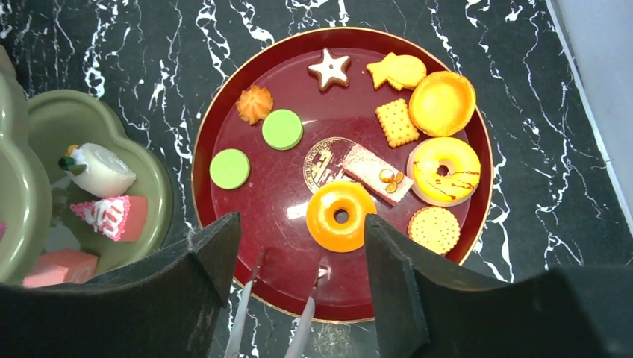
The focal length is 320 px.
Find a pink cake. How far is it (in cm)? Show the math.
Pixel: (115, 214)
Opposite edges: (108, 198), (108, 237)
Apparent size = 237 - 198 = 39 px
True size: about 4.1 cm
Depth = focal length * true size / apparent size = 320 * 4.1 / 39 = 33.6 cm
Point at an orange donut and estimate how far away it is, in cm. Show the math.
Pixel: (341, 195)
Opposite edges: (325, 247), (352, 183)
Apparent size = sqrt((352 - 325)^2 + (247 - 183)^2) = 69 px
True size: about 6.7 cm
Depth = focal length * true size / apparent size = 320 * 6.7 / 69 = 31.1 cm
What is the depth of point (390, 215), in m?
0.33
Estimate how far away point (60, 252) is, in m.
0.33
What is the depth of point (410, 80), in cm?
33.4
